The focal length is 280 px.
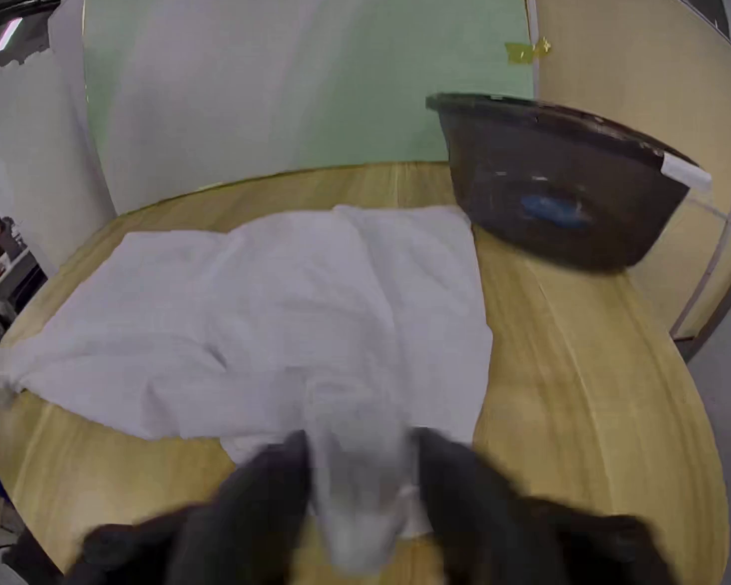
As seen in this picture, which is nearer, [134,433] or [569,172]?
[134,433]

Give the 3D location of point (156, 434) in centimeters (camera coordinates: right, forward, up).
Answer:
(-15.3, 15.3, -10.1)

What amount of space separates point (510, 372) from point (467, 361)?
0.032 meters

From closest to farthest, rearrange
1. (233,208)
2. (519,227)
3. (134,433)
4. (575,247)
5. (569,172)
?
1. (134,433)
2. (569,172)
3. (575,247)
4. (519,227)
5. (233,208)

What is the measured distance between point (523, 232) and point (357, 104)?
430mm

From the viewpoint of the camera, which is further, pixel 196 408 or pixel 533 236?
pixel 533 236

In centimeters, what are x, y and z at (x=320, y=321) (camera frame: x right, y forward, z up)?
(-3.4, 21.5, -2.2)

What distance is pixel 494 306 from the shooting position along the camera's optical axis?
0.224 meters

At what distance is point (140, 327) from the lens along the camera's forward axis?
0.774 feet

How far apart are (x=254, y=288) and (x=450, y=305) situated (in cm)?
17.6

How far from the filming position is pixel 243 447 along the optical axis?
14.9 centimetres

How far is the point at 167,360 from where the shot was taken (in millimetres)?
198

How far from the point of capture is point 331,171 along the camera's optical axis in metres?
0.550

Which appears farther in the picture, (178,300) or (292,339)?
(178,300)

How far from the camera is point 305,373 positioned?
6.95 inches

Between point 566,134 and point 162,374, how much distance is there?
0.365 metres

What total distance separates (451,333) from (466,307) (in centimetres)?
3.0

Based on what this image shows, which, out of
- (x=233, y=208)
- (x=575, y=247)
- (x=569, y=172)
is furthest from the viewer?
(x=233, y=208)

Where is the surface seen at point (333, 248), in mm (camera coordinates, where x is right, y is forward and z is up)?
(-32, 283, 45)

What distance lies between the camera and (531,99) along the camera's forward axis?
0.436 metres

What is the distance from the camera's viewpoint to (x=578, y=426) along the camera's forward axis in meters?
0.135

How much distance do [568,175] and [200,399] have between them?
327 mm

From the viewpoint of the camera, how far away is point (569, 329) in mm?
195
